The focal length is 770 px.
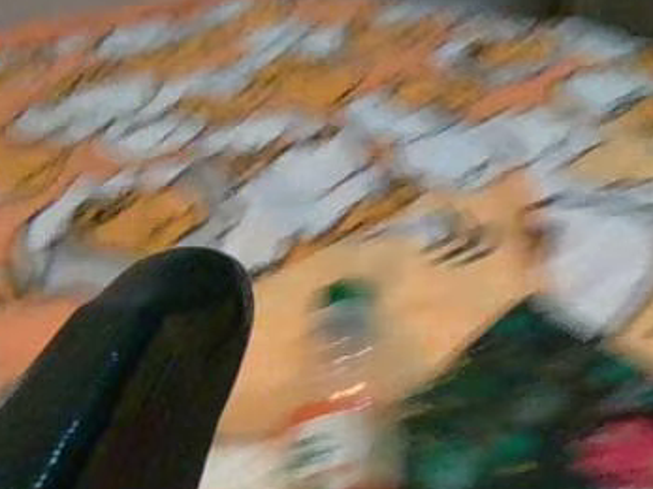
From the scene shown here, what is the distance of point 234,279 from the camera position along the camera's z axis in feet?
0.32

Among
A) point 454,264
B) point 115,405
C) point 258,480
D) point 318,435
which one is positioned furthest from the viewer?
point 454,264

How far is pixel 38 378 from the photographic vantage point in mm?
72

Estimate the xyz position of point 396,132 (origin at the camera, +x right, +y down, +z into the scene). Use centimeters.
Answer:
(6.6, -10.4, 70.8)

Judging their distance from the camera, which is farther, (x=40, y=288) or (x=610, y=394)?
(x=40, y=288)

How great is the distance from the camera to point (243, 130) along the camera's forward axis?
0.76 meters

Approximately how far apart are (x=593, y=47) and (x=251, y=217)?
477 mm

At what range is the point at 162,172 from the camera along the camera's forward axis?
0.69m

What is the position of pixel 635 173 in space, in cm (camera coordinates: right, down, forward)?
(24.2, -5.5, 57.3)

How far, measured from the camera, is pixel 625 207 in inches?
17.67

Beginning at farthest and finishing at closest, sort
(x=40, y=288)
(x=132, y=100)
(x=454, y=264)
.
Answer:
1. (x=132, y=100)
2. (x=40, y=288)
3. (x=454, y=264)

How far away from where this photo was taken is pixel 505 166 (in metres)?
0.62

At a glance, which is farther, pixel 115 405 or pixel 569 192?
pixel 569 192

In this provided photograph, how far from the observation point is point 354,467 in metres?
0.31

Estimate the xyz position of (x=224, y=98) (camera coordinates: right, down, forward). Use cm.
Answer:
(-10.7, -15.5, 83.2)

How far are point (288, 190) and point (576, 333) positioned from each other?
0.992 feet

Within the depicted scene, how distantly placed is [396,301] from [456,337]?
0.152 ft

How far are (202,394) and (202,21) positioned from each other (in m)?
1.05

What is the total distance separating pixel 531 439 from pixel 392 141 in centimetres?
38.8

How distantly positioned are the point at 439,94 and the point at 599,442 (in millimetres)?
504

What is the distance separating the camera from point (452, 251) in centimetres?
47.5

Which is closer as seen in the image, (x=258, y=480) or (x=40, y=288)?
(x=258, y=480)

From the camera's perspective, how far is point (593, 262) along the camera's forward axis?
42.4 centimetres
